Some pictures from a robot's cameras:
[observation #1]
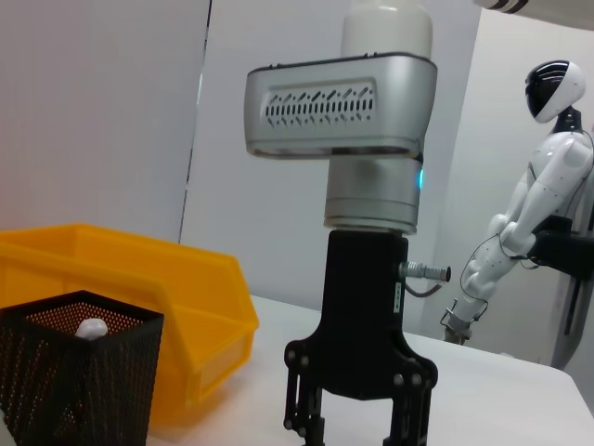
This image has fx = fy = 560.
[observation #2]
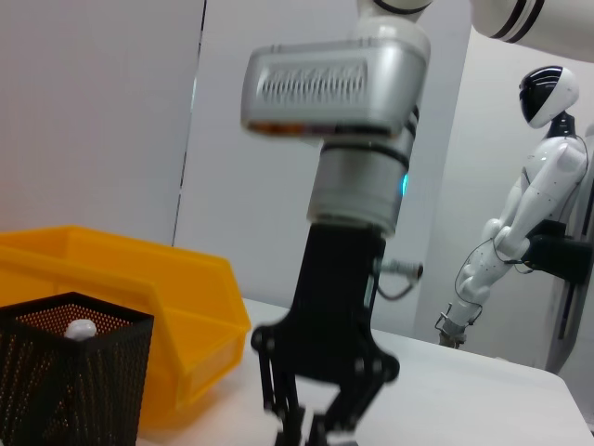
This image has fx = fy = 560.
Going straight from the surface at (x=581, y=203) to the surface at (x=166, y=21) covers 159 centimetres.
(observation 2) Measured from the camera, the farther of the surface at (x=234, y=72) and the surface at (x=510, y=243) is the surface at (x=510, y=243).
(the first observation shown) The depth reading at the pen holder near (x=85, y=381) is 32 centimetres.
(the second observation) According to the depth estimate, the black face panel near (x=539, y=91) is 190 centimetres from the camera.
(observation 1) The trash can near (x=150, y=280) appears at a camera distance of 42 centimetres.
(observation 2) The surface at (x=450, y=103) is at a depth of 82 centimetres.
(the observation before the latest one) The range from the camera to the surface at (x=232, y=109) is 88 centimetres.
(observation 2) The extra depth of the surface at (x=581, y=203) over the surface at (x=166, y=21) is 110 centimetres.
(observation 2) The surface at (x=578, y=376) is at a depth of 189 centimetres.
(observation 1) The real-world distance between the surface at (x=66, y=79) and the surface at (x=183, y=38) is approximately 25 centimetres.
